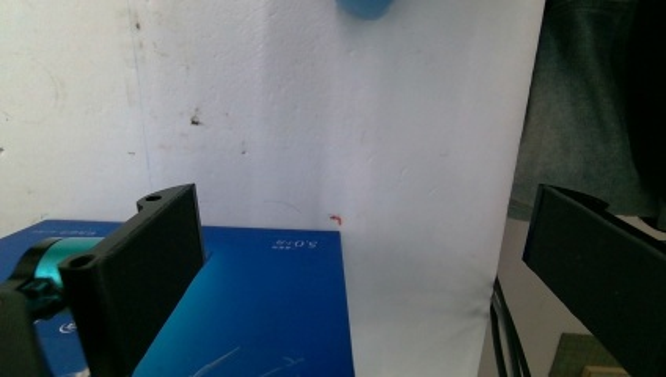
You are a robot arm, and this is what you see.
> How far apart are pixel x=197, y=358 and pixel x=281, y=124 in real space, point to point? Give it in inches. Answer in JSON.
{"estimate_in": 6.7}
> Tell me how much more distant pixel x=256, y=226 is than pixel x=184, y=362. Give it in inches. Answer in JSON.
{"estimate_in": 5.5}
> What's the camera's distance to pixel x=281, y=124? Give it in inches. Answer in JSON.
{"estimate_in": 10.4}
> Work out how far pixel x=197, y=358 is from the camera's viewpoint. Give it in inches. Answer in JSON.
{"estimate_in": 5.8}
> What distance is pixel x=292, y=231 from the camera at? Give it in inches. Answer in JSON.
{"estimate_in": 11.0}
